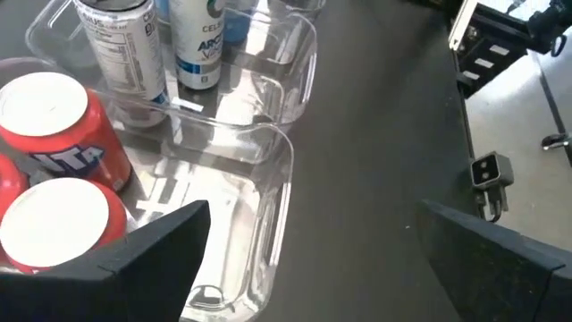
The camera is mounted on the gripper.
horizontal and vertical gripper correction for the red cans at (x=49, y=106) (m; positive means left and up): [0.175, 0.025]
fingers to the red cans at (x=49, y=106) forward along the approach axis (m): 0.102
